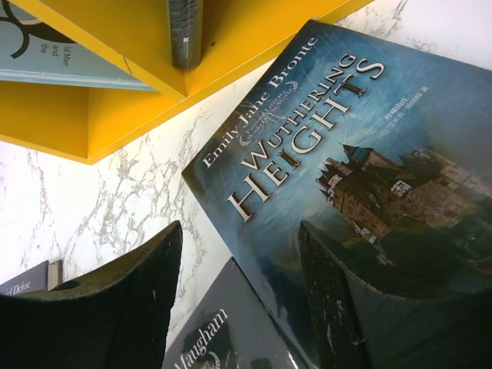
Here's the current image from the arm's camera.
If a robot told to pick up whichever of the teal book at (38, 54) or the dark castle-cover book at (359, 137) is on the right grabbed the wrong one, which did it grab? Answer: the teal book
For a person facing the camera, which one is on their right, the teal book at (38, 54) or the dark castle-cover book at (359, 137)? Answer: the teal book
If the camera moved only as far as the teal book at (38, 54) is away, would it still fall short of the dark castle-cover book at (359, 137)? Answer: no
Would the dark castle-cover book at (359, 137) have a bigger row number than the teal book at (38, 54) in an image array where row 0 is the top? Answer: yes
